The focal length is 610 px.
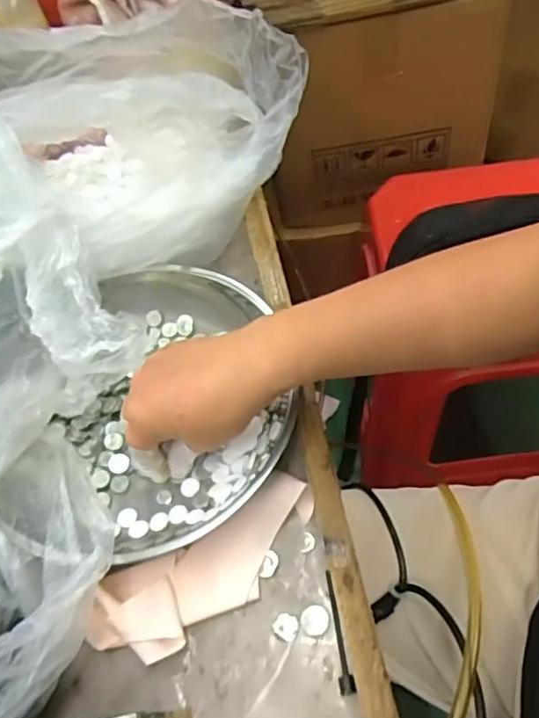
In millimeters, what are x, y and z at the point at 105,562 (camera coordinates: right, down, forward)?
(-92, 117, 356)

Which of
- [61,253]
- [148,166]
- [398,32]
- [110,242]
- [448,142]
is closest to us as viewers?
[61,253]

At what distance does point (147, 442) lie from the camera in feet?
1.249

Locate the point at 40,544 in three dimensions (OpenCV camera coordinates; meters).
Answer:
(-0.138, 0.114, 0.384)

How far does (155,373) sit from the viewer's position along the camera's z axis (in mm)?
374

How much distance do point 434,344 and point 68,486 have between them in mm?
248

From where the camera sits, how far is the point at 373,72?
2.463ft

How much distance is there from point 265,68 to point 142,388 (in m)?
0.273

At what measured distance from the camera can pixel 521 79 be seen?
1.091m

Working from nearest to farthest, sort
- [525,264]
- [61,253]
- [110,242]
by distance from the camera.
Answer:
1. [525,264]
2. [61,253]
3. [110,242]

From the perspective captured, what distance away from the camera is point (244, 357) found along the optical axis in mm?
357

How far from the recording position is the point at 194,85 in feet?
1.597

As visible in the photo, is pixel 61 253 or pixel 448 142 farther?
pixel 448 142

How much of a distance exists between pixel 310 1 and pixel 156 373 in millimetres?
505

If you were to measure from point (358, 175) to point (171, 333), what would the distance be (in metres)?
0.504

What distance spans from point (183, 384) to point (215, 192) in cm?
18.5

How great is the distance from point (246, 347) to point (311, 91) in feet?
1.721

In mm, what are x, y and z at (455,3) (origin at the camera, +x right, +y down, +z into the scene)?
(215, -407, 690)

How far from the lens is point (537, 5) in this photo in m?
0.963

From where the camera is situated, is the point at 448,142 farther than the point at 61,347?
Yes

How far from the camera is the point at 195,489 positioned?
16.77 inches

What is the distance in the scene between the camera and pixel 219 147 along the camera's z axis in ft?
1.629

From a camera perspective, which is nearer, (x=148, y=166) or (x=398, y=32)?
(x=148, y=166)
